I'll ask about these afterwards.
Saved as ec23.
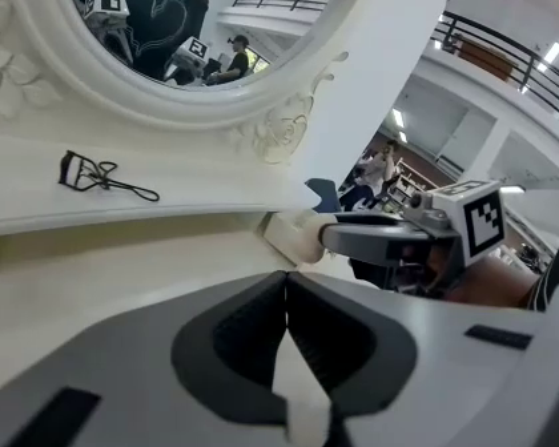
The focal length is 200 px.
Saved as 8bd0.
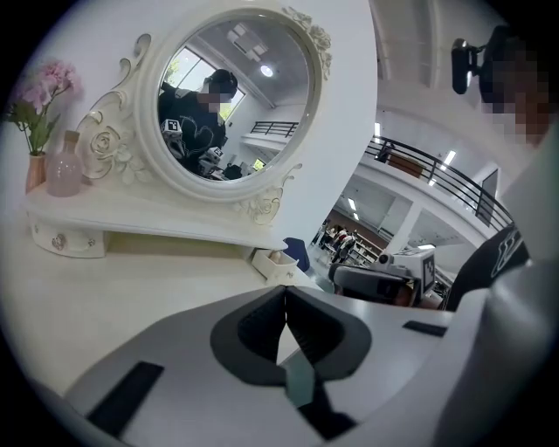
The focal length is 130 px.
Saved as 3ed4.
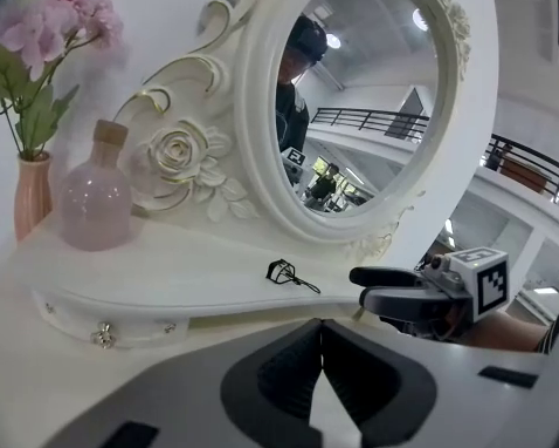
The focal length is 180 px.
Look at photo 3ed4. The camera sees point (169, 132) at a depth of 17.0 centimeters.
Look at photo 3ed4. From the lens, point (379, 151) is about 333.2 centimeters away.
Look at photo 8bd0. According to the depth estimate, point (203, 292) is 24.6 centimeters from the camera.
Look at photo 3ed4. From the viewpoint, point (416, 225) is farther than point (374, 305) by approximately 40.3 centimeters.
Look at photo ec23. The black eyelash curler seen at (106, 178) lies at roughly 15.3 centimeters from the camera.
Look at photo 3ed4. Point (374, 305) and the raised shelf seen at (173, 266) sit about 22.1 centimeters from each other.
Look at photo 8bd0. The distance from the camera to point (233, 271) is 36.7 centimeters.
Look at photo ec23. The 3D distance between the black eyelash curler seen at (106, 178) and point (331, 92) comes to 48.3 centimeters.
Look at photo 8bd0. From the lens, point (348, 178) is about 106.1 centimeters away.
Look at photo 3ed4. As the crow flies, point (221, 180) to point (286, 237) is 15.1 centimeters.
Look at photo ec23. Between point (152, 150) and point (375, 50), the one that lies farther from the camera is point (375, 50).
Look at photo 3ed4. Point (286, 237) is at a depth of 32.4 centimeters.
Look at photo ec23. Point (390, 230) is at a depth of 18.3 centimeters.
